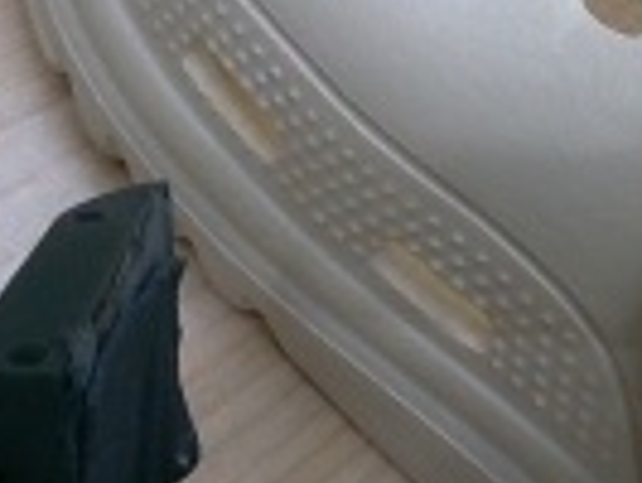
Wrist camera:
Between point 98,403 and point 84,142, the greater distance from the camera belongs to point 84,142.
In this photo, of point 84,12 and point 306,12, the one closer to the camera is point 306,12.
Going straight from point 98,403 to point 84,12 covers 9.2 centimetres.
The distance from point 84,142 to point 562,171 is 8.1 centimetres.
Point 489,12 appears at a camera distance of 11.8 centimetres.
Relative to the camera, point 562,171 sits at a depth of 11.5 centimetres.
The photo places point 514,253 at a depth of 12.2 centimetres.
